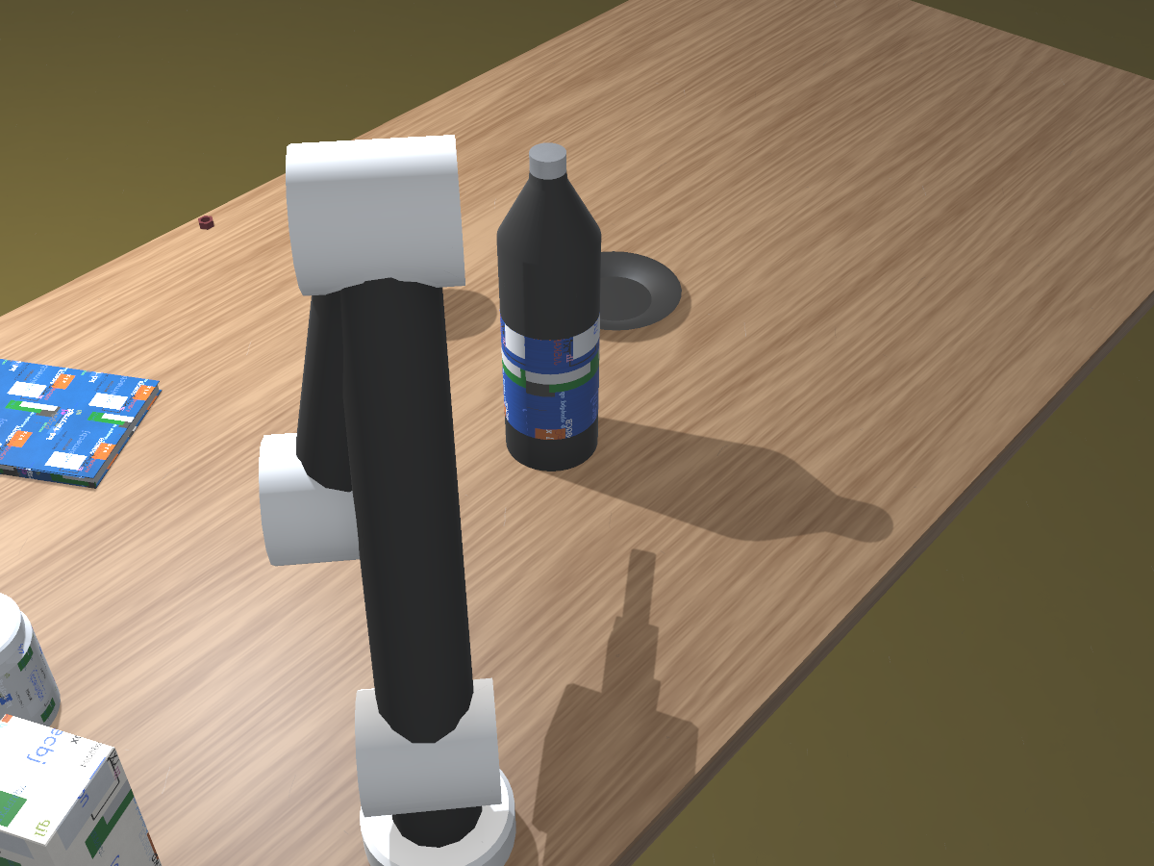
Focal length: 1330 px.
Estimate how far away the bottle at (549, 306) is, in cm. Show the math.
Physical size ≈ 8.5 cm
Edges: (500, 306), (599, 306)
Size in pixels = 599 - 500 = 99 px
Distance from the camera = focal length * physical size / size in pixels = 1330 * 8.5 / 99 = 114.2 cm
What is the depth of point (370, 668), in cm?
106.8
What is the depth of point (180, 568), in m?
1.148
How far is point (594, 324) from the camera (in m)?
1.152
